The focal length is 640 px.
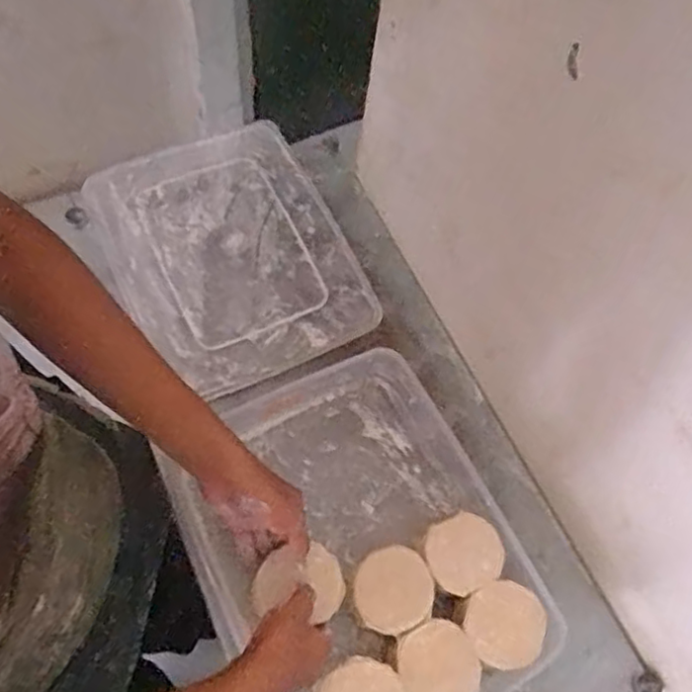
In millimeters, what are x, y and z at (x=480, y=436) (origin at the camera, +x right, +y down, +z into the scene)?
(163, 109, 772)

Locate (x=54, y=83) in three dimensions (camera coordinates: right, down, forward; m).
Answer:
(-0.648, -0.584, 1.425)

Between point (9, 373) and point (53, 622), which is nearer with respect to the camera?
point (9, 373)

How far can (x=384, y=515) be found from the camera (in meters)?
0.712

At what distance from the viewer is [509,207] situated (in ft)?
1.948

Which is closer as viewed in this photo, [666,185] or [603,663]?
[666,185]

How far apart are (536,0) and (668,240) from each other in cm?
19.3

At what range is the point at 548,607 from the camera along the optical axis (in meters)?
0.631

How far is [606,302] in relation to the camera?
0.530 meters

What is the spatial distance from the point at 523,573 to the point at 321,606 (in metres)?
0.205

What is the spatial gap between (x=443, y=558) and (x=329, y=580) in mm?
118

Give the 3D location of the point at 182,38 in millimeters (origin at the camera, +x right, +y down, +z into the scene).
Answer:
(-386, -726, 1510)

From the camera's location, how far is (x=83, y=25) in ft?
4.497

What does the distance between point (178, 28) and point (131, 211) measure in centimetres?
87.3

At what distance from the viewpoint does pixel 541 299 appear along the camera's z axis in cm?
61.8

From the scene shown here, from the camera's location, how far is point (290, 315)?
2.615ft

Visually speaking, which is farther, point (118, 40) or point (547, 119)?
point (118, 40)

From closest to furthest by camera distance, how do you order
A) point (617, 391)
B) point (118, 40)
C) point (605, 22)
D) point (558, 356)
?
1. point (605, 22)
2. point (617, 391)
3. point (558, 356)
4. point (118, 40)

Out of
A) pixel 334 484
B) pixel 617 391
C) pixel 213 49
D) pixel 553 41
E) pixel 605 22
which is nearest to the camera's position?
pixel 605 22

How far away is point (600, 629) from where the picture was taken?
26.47 inches

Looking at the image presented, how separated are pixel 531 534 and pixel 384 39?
56.8cm

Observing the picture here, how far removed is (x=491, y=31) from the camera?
51.2 centimetres

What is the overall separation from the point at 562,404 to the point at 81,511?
1.513 ft
